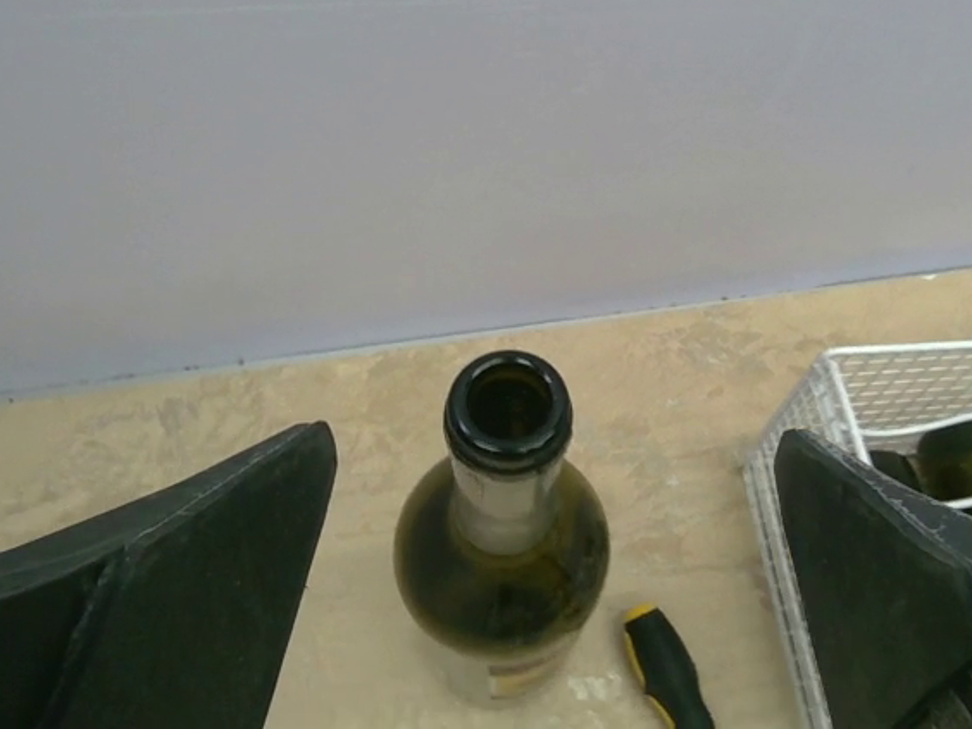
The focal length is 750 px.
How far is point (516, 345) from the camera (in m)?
0.506
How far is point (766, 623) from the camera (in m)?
0.426
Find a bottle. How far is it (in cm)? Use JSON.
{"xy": [502, 543], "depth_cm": 20.7}
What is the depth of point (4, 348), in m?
0.426
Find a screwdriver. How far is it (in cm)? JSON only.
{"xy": [659, 655], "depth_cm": 38.6}
